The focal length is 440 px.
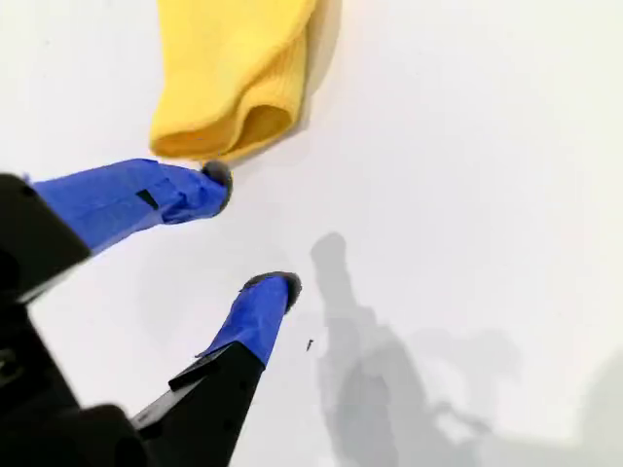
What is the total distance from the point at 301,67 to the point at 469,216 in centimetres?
11.0

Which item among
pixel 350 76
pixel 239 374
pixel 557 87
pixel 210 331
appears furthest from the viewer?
pixel 210 331

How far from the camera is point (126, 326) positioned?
12.64 inches

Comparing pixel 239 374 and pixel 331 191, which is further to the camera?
pixel 331 191

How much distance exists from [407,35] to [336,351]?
0.455 feet

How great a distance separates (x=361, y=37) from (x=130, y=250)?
0.718ft

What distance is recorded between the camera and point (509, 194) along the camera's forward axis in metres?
0.154

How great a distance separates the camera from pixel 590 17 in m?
0.139

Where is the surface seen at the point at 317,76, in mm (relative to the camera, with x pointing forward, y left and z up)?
(207, -1, 73)

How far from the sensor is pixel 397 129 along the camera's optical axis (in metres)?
0.182

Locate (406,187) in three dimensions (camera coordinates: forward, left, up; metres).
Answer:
(0.179, -0.037, 0.019)

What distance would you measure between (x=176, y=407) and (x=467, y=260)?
4.64 inches

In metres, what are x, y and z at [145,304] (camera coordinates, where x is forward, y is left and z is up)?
(0.306, 0.117, -0.049)

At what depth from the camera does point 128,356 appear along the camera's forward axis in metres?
0.319

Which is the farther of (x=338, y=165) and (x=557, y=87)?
(x=338, y=165)

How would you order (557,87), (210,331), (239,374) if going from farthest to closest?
(210,331)
(557,87)
(239,374)

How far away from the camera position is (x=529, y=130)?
150 mm

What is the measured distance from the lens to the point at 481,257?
0.523 feet

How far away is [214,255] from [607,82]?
0.667 ft

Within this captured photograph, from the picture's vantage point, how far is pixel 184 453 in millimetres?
77

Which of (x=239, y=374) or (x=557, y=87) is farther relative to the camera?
(x=557, y=87)

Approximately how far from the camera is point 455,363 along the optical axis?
0.541 ft

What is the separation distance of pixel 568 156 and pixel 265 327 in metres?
0.110
